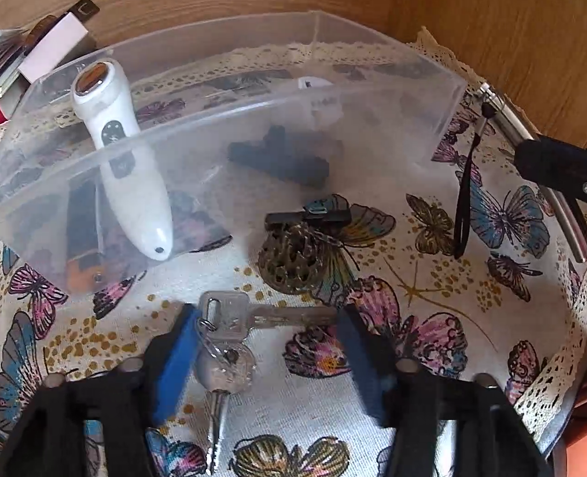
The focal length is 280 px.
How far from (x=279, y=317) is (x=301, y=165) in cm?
6.9

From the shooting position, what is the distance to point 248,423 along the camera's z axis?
3.68 inches

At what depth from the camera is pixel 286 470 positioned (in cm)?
8.3

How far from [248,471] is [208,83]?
28.9 cm

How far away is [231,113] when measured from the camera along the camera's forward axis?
0.269 feet

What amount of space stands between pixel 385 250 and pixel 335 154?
0.187 ft

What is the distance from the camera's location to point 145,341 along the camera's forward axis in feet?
0.34

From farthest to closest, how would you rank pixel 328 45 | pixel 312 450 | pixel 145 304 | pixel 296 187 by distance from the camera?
pixel 328 45 > pixel 296 187 > pixel 145 304 > pixel 312 450

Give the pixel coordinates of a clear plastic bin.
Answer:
[224, 125]

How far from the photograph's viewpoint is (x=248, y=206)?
0.13m

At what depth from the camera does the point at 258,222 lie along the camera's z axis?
0.482 ft

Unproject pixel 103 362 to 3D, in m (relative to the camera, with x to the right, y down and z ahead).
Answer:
(-0.083, 0.056, 0.096)

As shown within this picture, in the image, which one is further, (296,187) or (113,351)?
(296,187)

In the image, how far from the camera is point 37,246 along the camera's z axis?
7.3cm

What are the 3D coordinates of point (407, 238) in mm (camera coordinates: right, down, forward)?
(65, 0, 153)

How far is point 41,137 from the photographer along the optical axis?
157 millimetres

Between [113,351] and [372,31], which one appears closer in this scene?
[113,351]

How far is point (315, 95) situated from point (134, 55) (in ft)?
0.56

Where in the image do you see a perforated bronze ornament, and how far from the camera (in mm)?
(293,254), 121 mm
